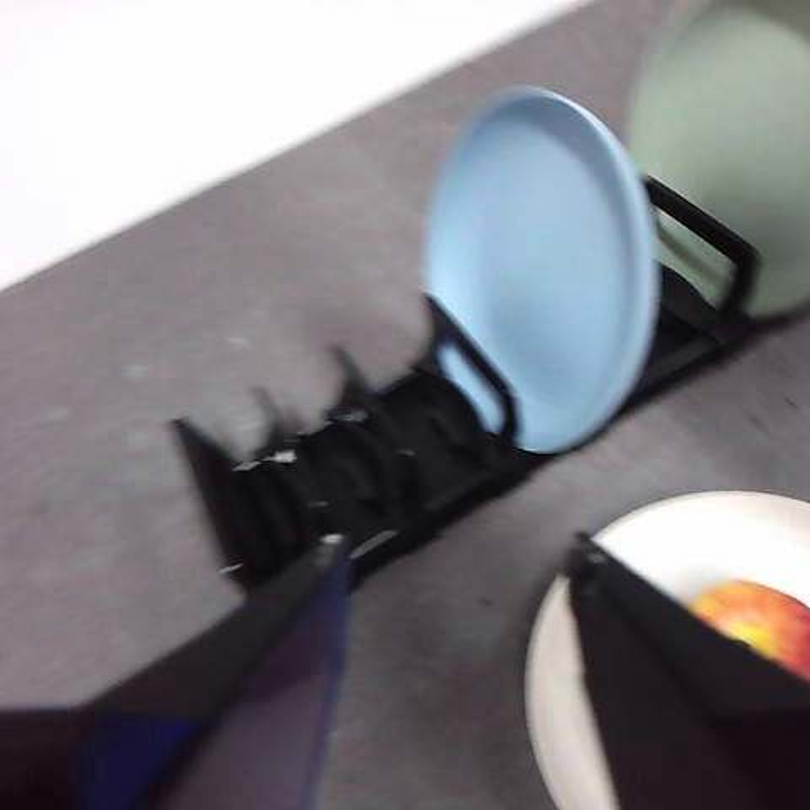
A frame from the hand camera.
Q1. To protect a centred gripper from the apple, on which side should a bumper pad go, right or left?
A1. Right.

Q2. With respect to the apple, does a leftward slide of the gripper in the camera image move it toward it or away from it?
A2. Away from it.

